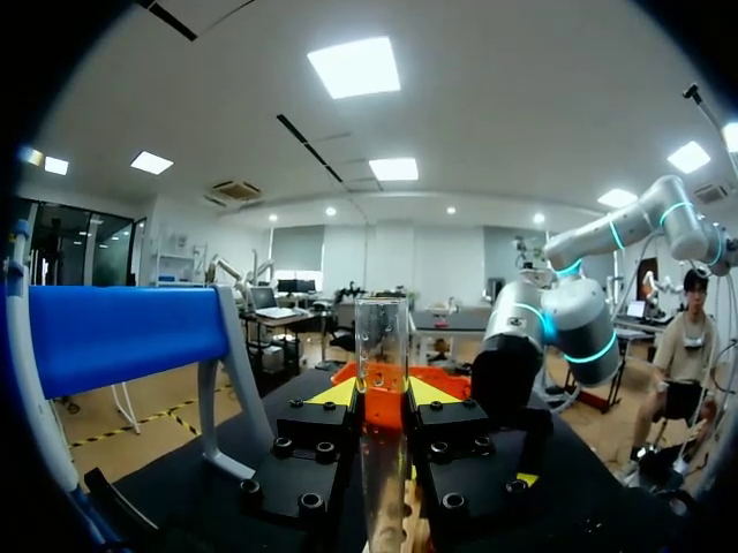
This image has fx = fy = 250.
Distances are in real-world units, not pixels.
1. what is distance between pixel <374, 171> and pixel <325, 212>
196 centimeters
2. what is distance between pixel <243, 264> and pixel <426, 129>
492 centimeters
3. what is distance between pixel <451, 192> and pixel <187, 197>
475 centimeters
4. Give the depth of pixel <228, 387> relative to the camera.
191 centimeters
